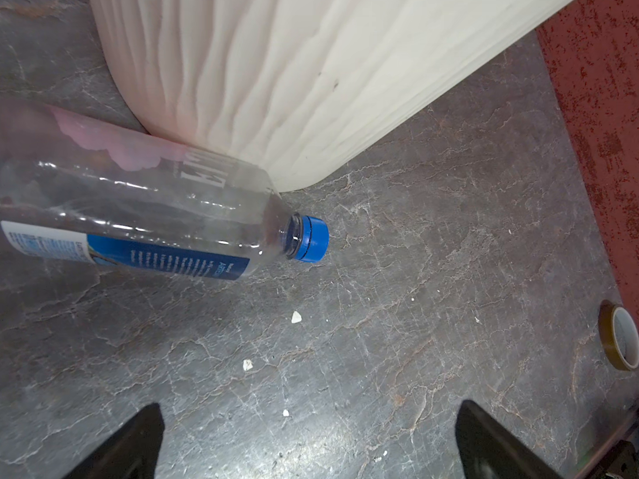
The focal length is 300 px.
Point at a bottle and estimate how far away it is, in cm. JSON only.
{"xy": [66, 186], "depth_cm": 13.0}
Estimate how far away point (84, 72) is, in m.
0.201
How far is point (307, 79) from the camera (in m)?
0.119
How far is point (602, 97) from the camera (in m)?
0.546
